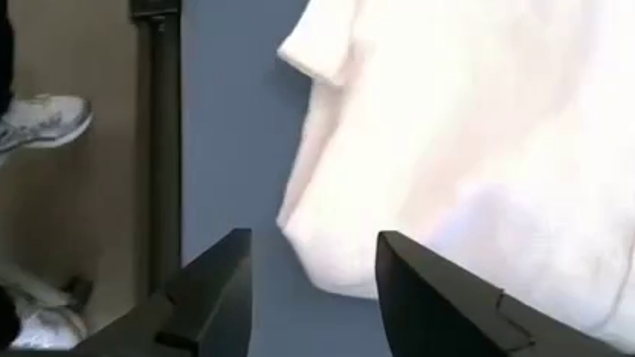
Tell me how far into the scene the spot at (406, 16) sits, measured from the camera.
0.184 m

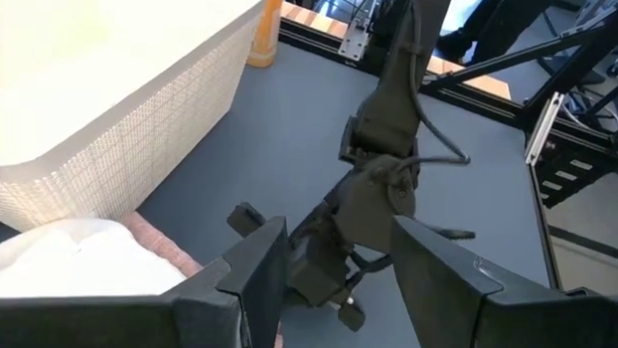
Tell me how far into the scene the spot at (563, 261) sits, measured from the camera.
1.658 m

